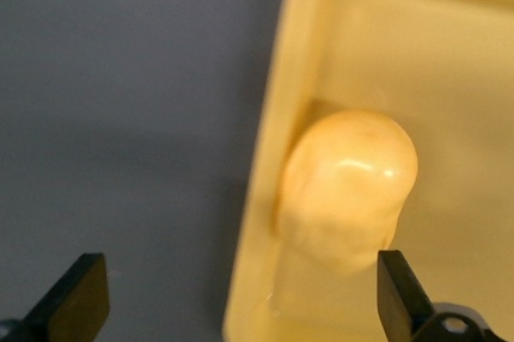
how far r the fingers from the yellow-orange plastic tray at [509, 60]
Answer in a sentence.
=> Measured at the fingertips, my distance to the yellow-orange plastic tray is 181mm.
